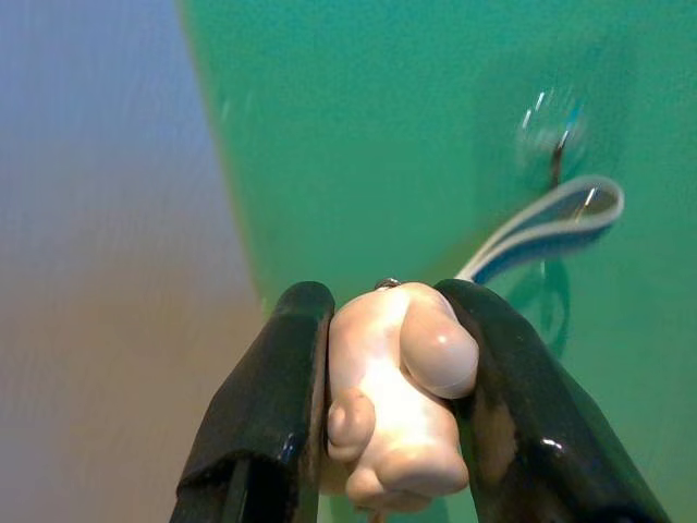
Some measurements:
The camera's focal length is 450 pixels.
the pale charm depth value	7.1 cm
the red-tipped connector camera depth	Not found
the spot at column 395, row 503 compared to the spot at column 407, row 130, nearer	The spot at column 395, row 503
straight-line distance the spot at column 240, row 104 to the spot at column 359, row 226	4.2 cm
